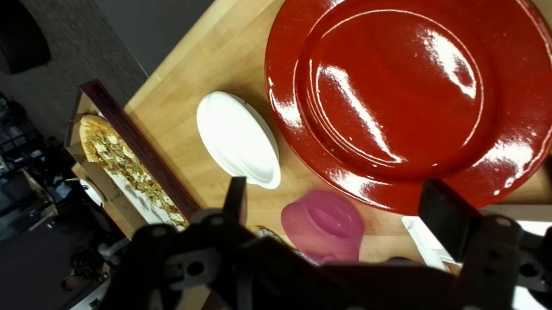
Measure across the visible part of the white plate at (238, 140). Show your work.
Physical size ≈ 16.3 cm
Opposite edges: (204, 97), (276, 187)
Apparent size = √((276 - 204)² + (187 - 97)²) = 115 px
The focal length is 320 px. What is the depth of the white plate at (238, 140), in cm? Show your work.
Distance = focal length · physical size / apparent size = 320 · 16.3 / 115 = 45.4 cm
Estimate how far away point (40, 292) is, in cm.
398.7
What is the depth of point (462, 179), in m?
0.28
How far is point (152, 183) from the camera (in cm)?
76.5
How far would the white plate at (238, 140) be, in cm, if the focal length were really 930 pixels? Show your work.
Distance = focal length · physical size / apparent size = 930 · 16.3 / 115 = 131.8 cm
